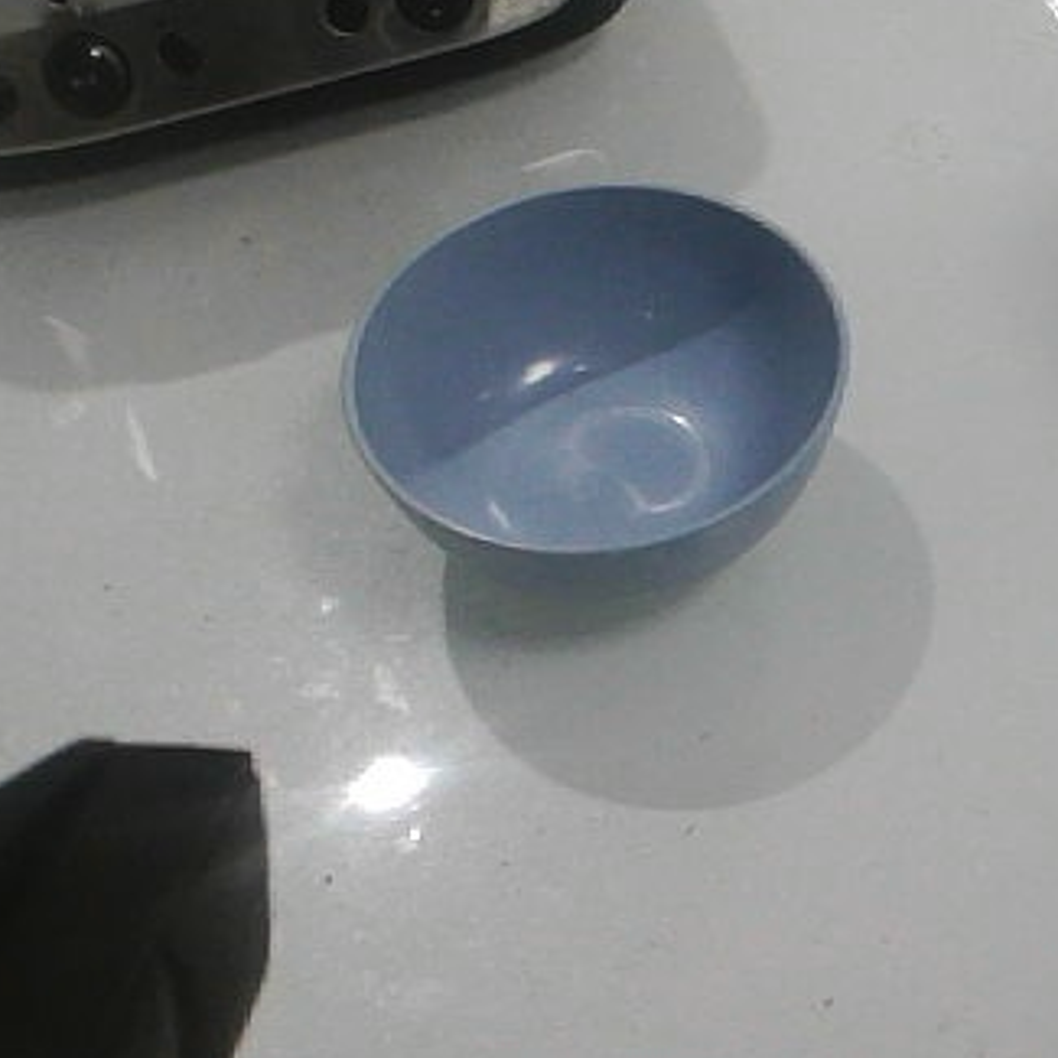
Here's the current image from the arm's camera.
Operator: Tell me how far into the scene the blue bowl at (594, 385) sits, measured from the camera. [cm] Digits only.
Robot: 48.1
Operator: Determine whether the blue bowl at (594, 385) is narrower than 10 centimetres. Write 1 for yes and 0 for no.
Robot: 0
